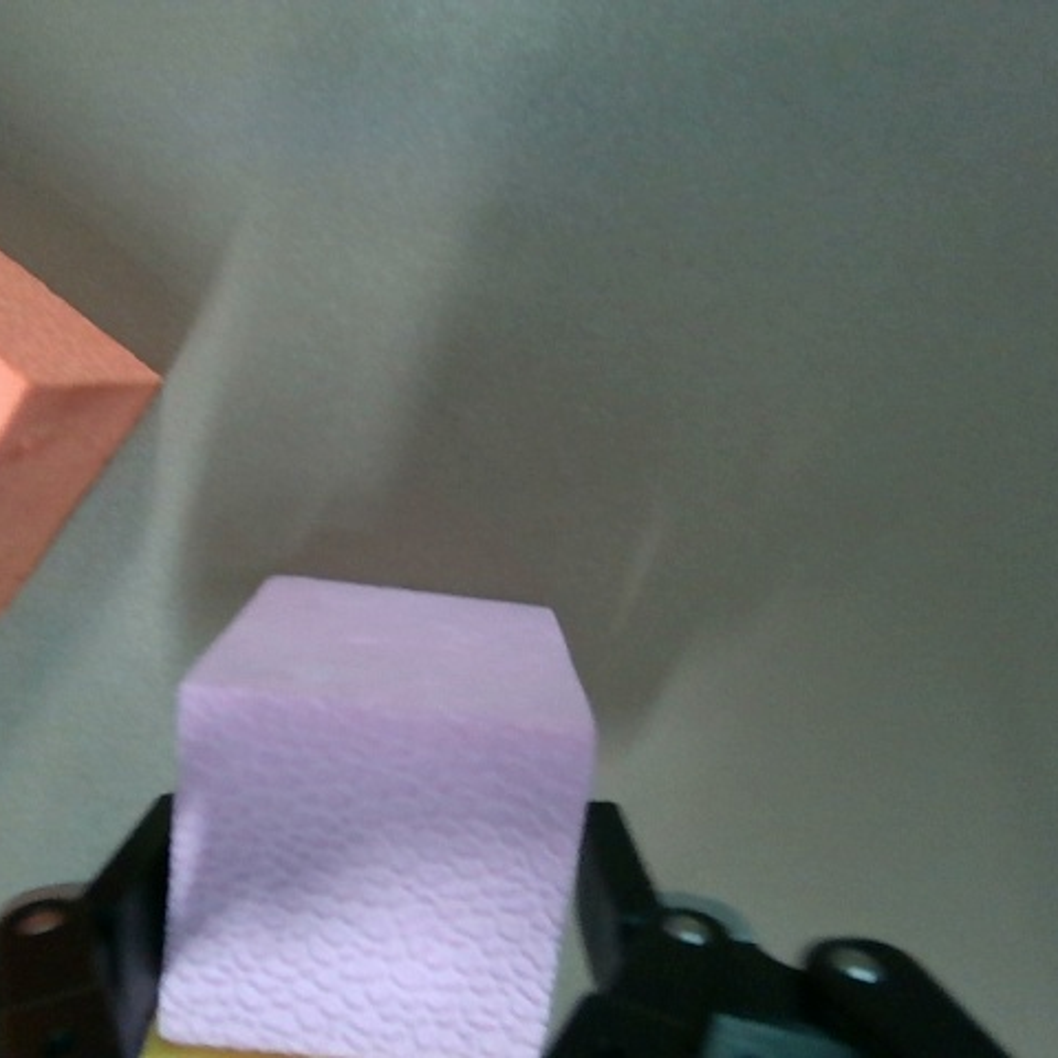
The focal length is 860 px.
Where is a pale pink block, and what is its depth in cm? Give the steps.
Position in the image: (386, 748)
Endpoints: (178, 805), (577, 842)
Size in the image = √((577 − 178)² + (842 − 805)²) = 401 px
Physical size ≈ 5.7 cm
Depth = focal length × physical size ÷ size in the image = 860 × 5.7 ÷ 401 = 12.2 cm
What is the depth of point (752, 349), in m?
0.17
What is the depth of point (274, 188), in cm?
16.4
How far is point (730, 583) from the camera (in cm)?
18.0
